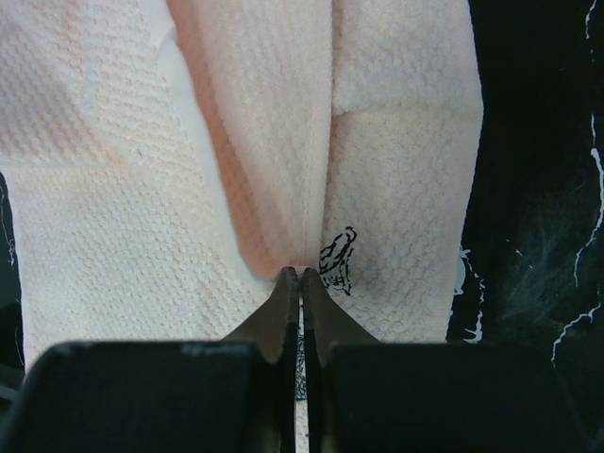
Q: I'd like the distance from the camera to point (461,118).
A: Around 12.5 centimeters.
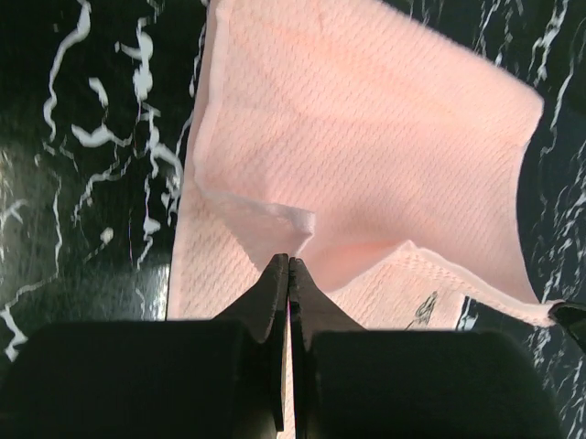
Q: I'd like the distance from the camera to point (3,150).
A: Around 15.1 centimeters.
